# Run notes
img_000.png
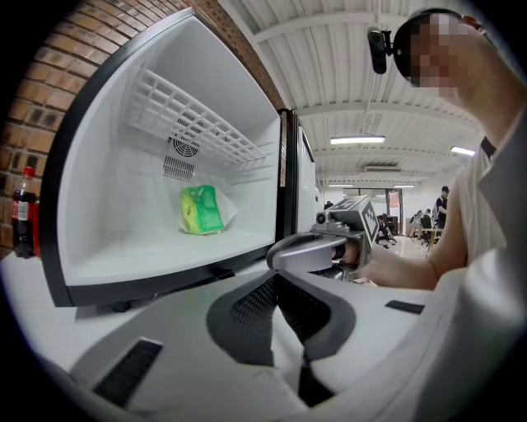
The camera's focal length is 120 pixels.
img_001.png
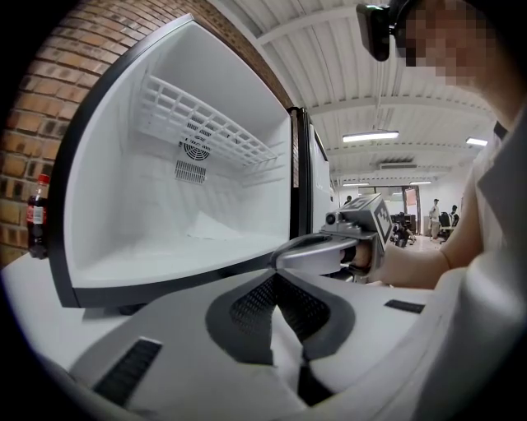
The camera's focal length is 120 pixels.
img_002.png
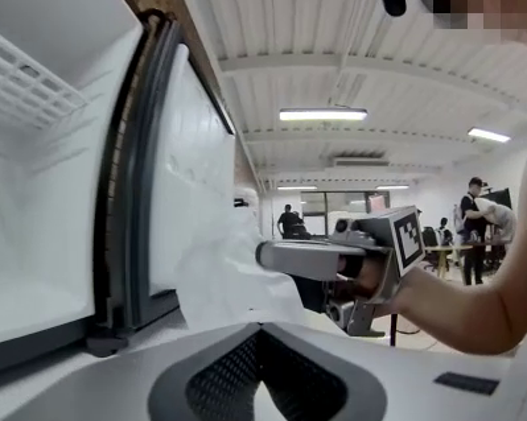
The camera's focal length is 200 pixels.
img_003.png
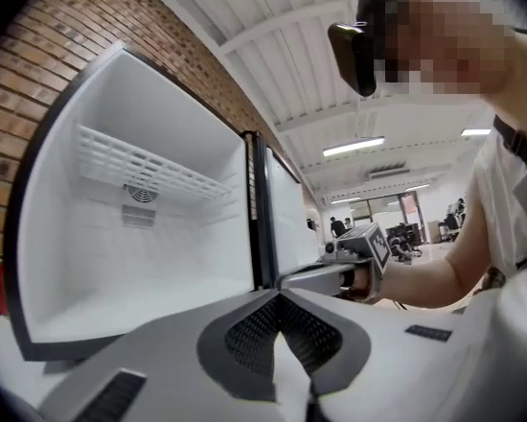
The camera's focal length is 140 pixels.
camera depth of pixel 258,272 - 33.2 cm.
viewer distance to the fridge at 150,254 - 27.3 cm.
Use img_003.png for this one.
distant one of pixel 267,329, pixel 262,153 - Pixel 262,153.
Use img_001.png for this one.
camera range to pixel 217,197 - 34.7 cm.
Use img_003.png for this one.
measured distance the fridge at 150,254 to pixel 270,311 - 32.5 cm.
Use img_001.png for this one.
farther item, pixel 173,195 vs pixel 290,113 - Pixel 290,113.
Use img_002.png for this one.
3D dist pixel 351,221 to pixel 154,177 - 24.6 cm.
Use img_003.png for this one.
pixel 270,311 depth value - 8.3 cm.
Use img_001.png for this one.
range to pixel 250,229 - 39.8 cm.
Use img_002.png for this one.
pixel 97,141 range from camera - 19.8 cm.
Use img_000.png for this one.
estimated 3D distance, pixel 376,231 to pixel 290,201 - 21.4 cm.
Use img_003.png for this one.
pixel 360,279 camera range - 17.2 cm.
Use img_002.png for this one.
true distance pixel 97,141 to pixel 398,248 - 37.5 cm.
